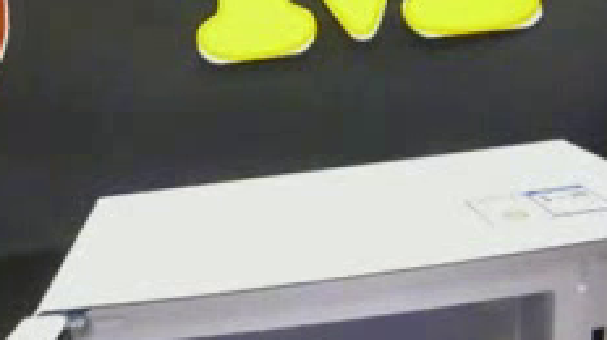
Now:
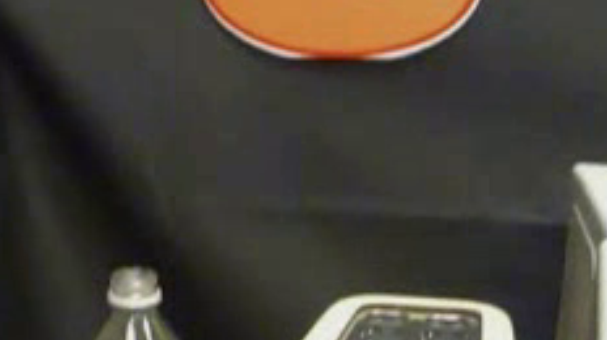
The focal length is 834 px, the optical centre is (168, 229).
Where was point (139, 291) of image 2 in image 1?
out of view
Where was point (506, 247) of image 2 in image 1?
hidden
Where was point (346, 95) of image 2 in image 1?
out of view
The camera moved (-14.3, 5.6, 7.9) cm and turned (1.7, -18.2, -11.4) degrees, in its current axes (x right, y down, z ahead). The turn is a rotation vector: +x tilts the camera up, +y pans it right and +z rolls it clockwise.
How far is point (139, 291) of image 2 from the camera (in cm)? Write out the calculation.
Same point in image 1: out of view, so can't triangulate
Depth by eye ~ 42.7 cm
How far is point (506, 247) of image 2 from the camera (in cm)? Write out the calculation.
Same point in image 1: hidden, so can't triangulate
Depth by eye ~ 65.7 cm
